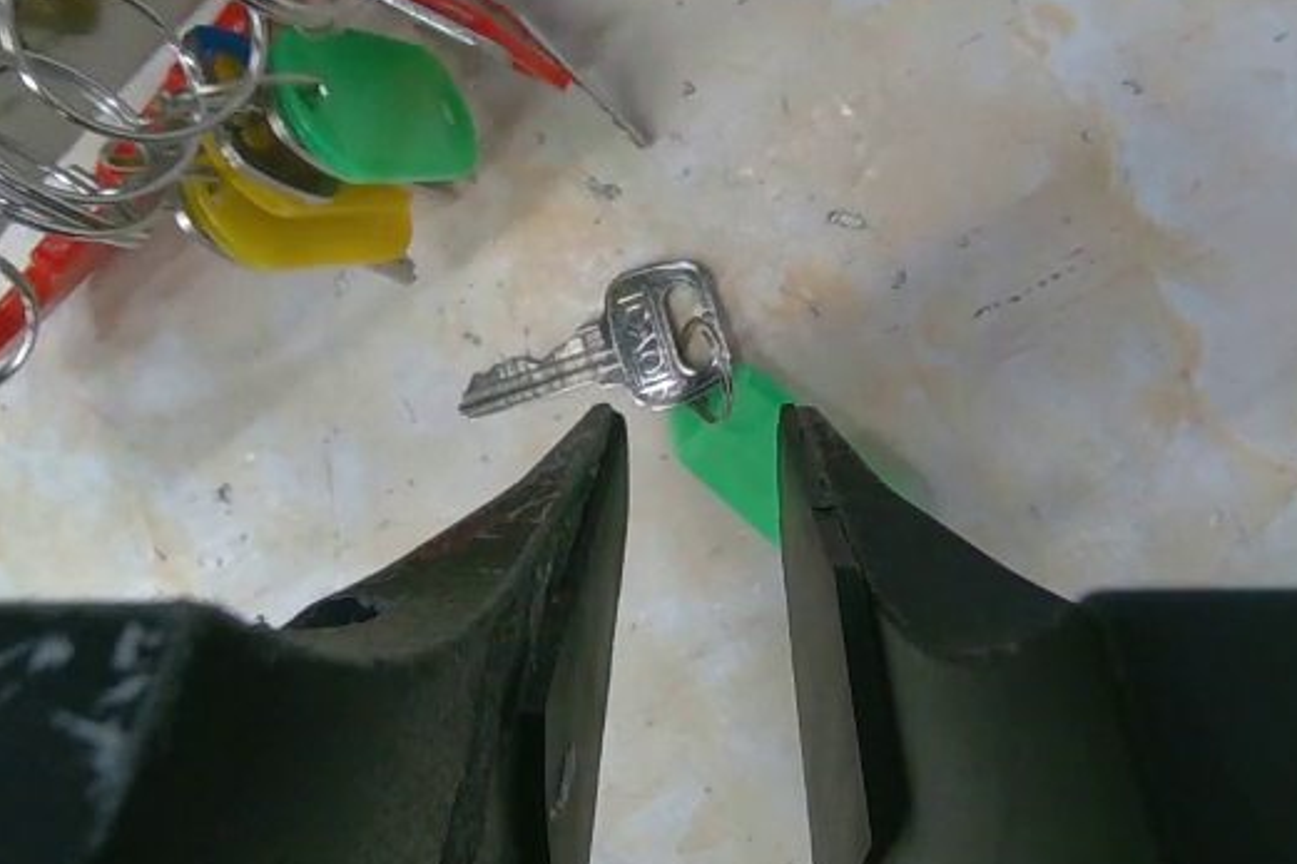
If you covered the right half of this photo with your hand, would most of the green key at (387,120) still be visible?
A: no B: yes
B: yes
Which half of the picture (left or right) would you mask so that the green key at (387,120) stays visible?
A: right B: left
A: right
